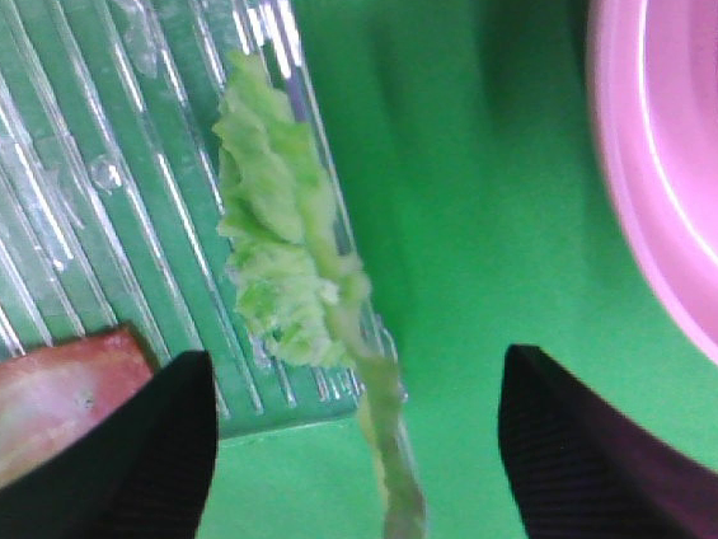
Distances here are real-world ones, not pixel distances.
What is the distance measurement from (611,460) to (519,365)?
0.094ft

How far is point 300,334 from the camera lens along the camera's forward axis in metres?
0.19

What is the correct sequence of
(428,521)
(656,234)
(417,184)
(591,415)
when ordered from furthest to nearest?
(428,521) → (417,184) → (656,234) → (591,415)

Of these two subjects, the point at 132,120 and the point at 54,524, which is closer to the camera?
the point at 54,524

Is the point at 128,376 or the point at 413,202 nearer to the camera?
the point at 413,202

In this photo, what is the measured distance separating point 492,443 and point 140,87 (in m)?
0.15

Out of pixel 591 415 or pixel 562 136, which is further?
pixel 562 136

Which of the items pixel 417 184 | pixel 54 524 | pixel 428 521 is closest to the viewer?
pixel 54 524

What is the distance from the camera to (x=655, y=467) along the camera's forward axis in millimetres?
79

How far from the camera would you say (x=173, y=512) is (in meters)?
0.10

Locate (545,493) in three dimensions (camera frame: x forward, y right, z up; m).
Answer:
(0.100, 0.029, -0.034)

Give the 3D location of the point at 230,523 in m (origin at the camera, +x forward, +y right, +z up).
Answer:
(0.229, -0.045, -0.089)

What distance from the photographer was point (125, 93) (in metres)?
0.16

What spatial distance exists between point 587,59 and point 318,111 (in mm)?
67

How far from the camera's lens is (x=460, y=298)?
7.24 inches

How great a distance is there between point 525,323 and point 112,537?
5.44 inches

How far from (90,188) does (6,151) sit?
0.075 feet

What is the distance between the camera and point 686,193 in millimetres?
155

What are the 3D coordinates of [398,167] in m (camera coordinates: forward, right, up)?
(0.165, 0.011, 0.027)

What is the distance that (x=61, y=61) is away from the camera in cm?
15.4

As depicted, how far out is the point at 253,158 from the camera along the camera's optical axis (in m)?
0.16

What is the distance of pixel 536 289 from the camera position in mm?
182
